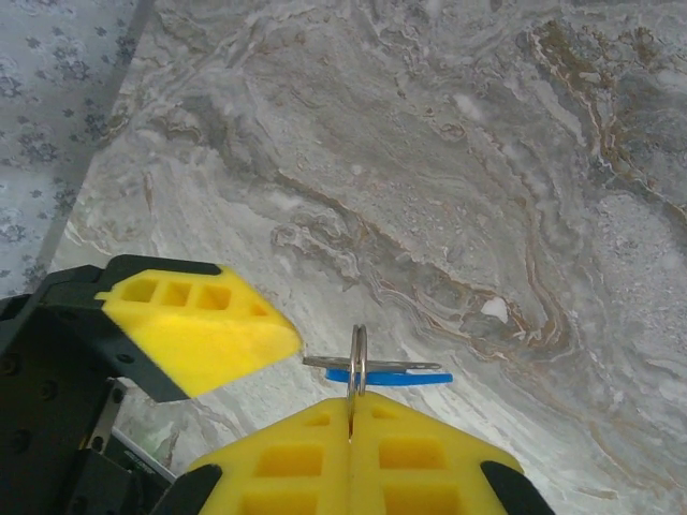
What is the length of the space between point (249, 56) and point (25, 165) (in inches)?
12.94

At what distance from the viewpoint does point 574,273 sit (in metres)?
0.325

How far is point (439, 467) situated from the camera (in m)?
0.068

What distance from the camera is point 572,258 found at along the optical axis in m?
0.327

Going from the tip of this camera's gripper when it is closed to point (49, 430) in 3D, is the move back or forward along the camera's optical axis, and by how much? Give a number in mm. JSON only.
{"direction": "forward", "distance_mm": 35}

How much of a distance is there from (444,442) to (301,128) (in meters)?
0.404

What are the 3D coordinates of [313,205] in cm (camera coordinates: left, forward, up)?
(3.1, 41.5, 5.2)

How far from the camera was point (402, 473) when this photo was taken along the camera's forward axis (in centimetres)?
6.1

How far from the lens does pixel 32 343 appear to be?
0.417 feet

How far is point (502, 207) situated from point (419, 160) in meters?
0.086

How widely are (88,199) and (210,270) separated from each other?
485 millimetres

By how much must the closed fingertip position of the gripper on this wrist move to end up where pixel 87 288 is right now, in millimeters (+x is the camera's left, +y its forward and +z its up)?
(86, 44, 25)

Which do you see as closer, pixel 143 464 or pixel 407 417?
pixel 407 417

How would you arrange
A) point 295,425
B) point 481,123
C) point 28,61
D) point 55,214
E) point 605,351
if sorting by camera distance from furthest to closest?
point 55,214 > point 28,61 > point 481,123 > point 605,351 > point 295,425

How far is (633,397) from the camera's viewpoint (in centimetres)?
30.2

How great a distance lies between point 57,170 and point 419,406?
0.562 metres

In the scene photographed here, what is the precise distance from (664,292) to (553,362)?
3.67 inches

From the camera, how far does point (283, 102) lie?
1.456ft

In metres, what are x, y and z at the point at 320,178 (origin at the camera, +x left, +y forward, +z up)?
(0.024, 0.416, 0.079)

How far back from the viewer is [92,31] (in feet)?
1.783

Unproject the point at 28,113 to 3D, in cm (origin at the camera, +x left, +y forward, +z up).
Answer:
(39.2, 51.4, 18.0)

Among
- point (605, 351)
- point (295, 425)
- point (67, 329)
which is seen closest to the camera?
point (295, 425)

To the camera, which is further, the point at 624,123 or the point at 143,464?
the point at 143,464

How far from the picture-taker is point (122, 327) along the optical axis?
0.137 m

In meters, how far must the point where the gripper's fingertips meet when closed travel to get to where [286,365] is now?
0.325

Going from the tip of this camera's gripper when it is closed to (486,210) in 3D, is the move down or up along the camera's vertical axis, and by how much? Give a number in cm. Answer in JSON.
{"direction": "up", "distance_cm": 7.5}
